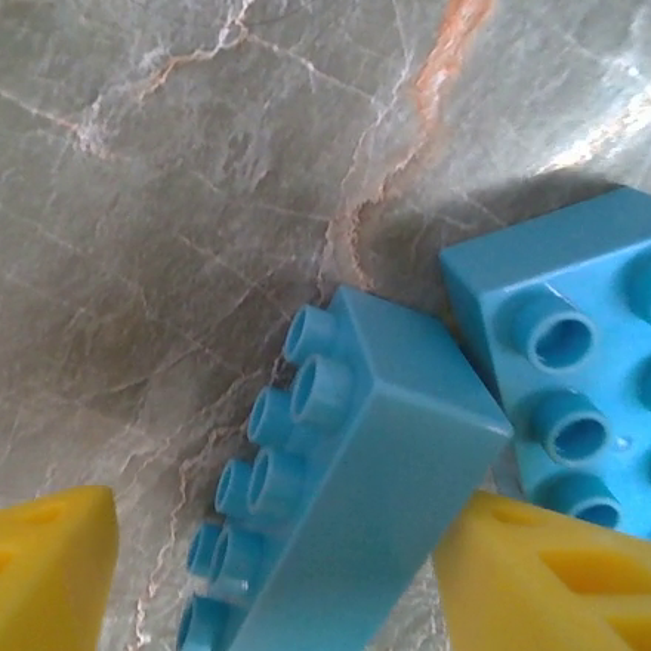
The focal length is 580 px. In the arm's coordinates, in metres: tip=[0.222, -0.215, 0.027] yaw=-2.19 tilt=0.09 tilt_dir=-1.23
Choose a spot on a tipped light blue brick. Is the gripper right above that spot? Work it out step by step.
Tipped light blue brick: at (376, 475)
Spot straight below the gripper: (272, 512)
Gap right in the picture ≈ 0.013 m
Gap up in the picture ≈ 0.019 m
Picture right, in the arm's axes = (cos(yaw), sin(yaw)) = (cos(-2.19), sin(-2.19)) = (-0.580, -0.814)
Picture up, in the arm's axes = (-sin(yaw), cos(yaw)) = (0.814, -0.580)
Move = gap right × picture right + gap up × picture up = 0.013 × (-0.580, -0.814) + 0.019 × (0.814, -0.580) = (0.008, -0.022) m
Goal = tip + move = (0.222, -0.215) + (0.008, -0.022) = (0.230, -0.237) m
Distance to move = √(0.008² + (-0.022)²) = 0.023 m
Lined up (within 0.02 m)? 0.023 ≥ 0.02, so no
